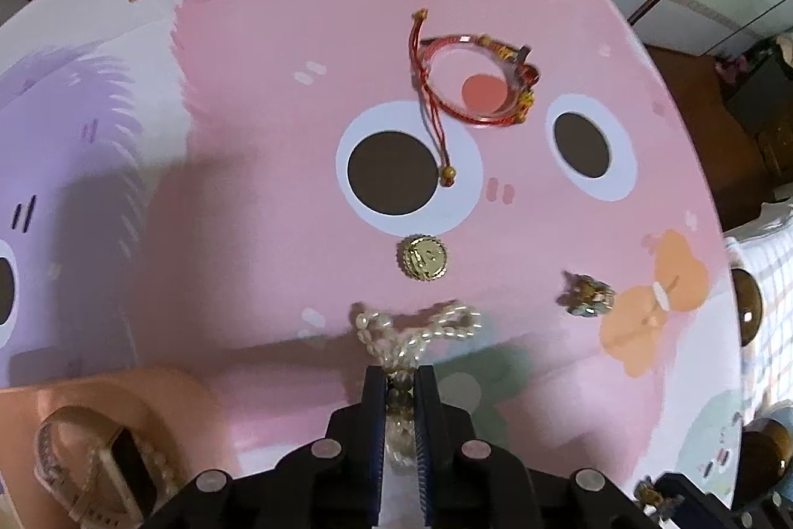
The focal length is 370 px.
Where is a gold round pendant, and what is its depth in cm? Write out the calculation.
Location: (422, 257)
Opposite edges: (397, 258), (447, 258)
Size in the image = 447 - 397 = 50 px
Physical size ≈ 2.2 cm
Depth = focal length × physical size / size in the image = 370 × 2.2 / 50 = 16.3 cm
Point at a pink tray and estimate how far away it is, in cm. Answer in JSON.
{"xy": [111, 388], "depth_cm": 9.6}
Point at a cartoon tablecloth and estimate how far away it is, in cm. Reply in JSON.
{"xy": [275, 118], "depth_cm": 15.7}
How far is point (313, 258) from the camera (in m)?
0.15
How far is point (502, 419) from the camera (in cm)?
16.1
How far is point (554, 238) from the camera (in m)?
0.17
